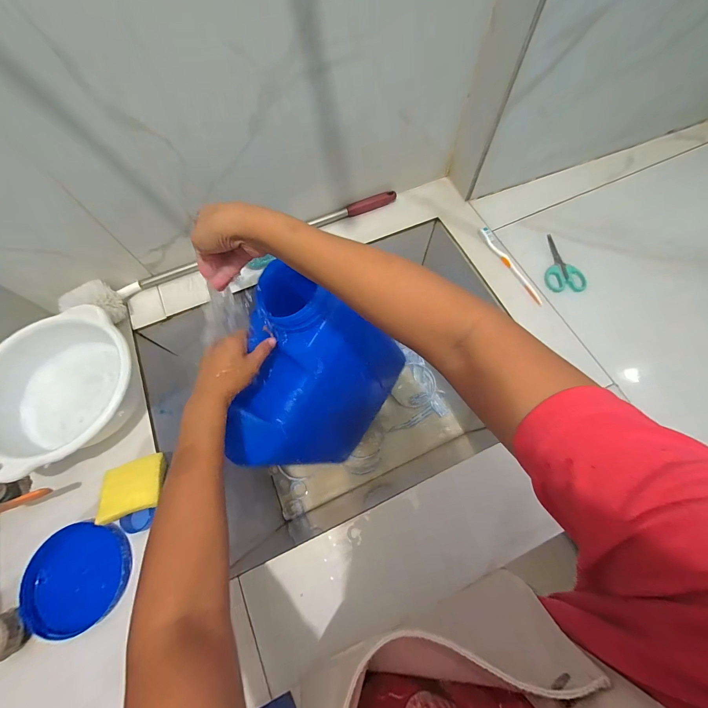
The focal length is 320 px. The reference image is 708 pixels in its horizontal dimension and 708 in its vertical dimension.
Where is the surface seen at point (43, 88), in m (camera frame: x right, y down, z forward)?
(-0.306, -0.261, 0.311)

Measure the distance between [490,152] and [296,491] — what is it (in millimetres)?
831

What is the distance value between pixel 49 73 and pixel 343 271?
35.1cm

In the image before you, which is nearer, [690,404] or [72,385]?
[72,385]

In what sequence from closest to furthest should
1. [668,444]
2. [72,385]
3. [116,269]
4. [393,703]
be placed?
[668,444]
[393,703]
[72,385]
[116,269]

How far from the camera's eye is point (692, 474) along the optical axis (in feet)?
0.471

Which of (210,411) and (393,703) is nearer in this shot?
(393,703)

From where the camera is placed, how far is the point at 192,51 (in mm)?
344

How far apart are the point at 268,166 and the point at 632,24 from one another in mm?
541

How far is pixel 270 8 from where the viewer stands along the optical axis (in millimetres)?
338

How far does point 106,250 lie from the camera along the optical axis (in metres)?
0.488

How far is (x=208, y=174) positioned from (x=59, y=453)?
1.341 feet

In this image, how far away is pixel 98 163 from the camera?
1.265 ft

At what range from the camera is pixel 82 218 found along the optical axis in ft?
1.421

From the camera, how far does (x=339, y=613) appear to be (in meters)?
0.384

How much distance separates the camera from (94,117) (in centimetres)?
34.6

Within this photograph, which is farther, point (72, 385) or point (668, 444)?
point (72, 385)

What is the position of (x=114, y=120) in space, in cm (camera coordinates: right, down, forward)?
(-27.0, -26.4, 35.7)

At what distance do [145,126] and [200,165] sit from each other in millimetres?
72

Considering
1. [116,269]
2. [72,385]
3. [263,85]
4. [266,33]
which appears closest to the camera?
[266,33]

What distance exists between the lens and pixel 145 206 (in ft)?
1.475

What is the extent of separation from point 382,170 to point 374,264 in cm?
41.3

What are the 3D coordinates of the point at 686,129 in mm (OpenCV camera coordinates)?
(716, -483, 680)
